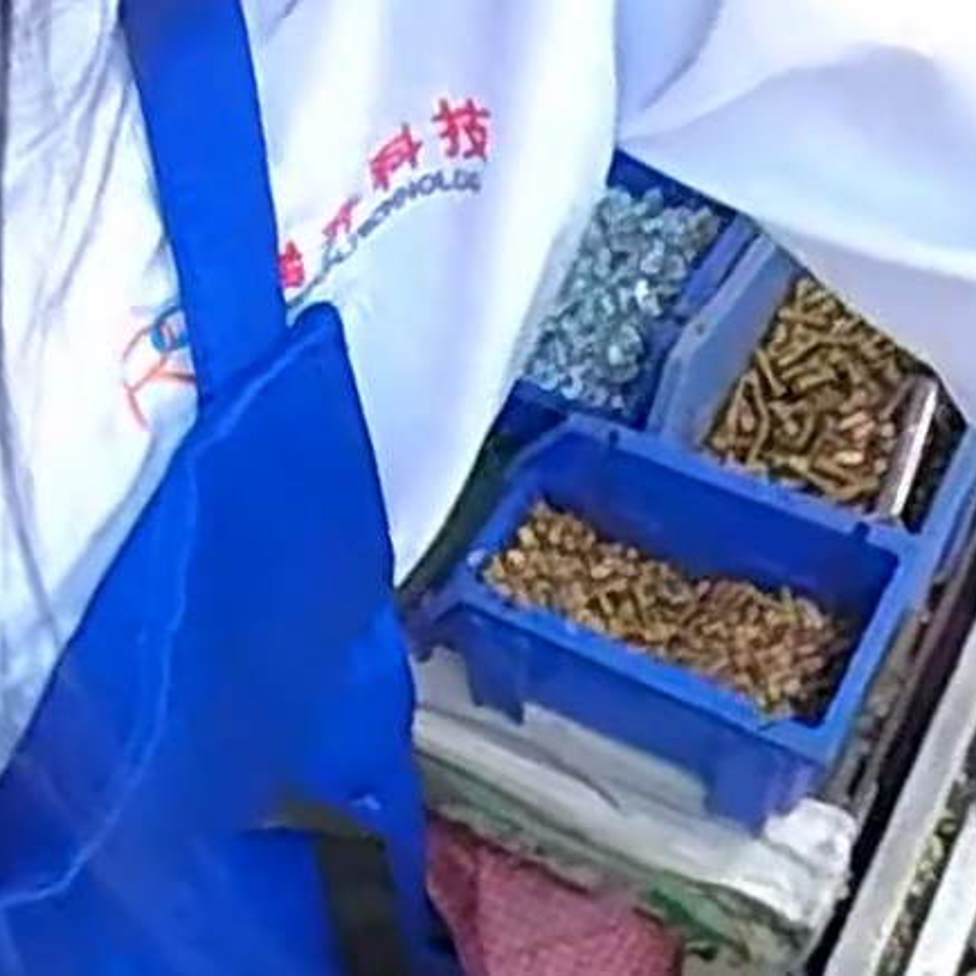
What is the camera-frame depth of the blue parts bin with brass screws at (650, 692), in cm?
63.8
